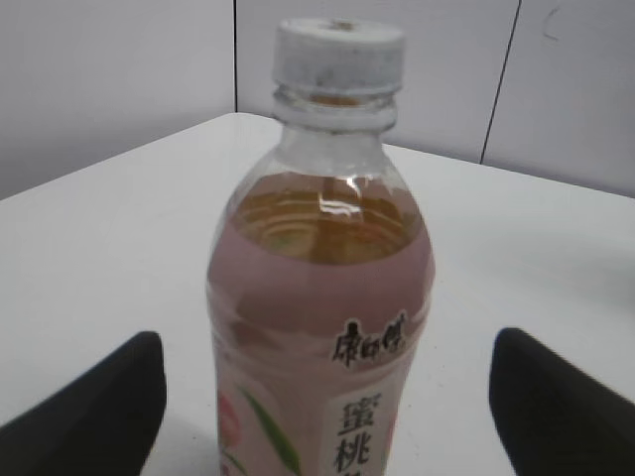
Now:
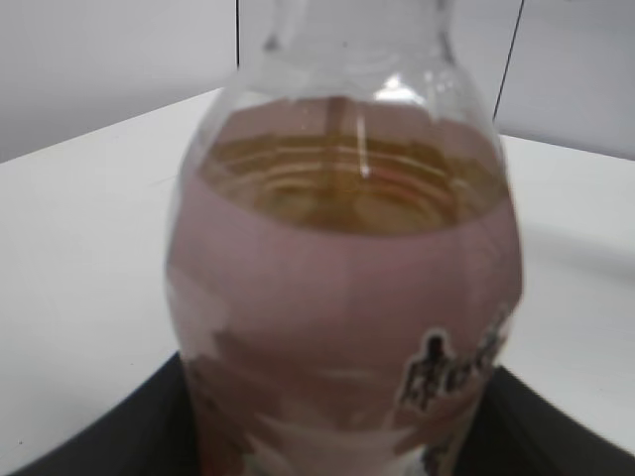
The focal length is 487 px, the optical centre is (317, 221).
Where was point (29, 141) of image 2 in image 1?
[32, 174]
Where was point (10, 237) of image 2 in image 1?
[9, 279]
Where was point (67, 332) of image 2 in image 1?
[60, 379]
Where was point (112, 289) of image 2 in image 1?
[105, 333]
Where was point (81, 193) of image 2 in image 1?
[80, 232]
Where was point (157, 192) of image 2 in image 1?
[152, 230]
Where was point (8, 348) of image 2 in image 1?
[4, 396]
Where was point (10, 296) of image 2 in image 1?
[7, 341]
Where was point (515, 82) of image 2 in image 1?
[505, 115]
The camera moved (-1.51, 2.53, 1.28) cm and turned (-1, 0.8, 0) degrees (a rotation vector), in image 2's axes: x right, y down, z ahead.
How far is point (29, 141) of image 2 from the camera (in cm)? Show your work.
Match in image 1: (32, 174)
Lens distortion: small
Without the rotation = (32, 174) rotated by (1, -0.8, 0) degrees = (22, 165)
Disparity in y = 165 - 141 = 24 px
Pixels from centre = 165 - 221 = -56 px
Depth = (focal length * move down - pixels from centre * move ahead) / disparity = (487 * 2.53 - (-56) * 1.28) / 24 = (1232.11 - (-71.68)) / 24 = 1303.79 / 24 = 54.3 cm
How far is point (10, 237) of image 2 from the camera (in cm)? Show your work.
Match in image 1: (9, 279)
Lens distortion: small
Without the rotation = (9, 279) rotated by (1, -0.8, 0) degrees = (0, 271)
Disparity in y = 271 - 237 = 34 px
Pixels from centre = 271 - 221 = 50 px
Depth = (focal length * move down - pixels from centre * move ahead) / disparity = (487 * 2.53 - 50 * 1.28) / 34 = (1232.11 - 64) / 34 = 1168.11 / 34 = 34.4 cm
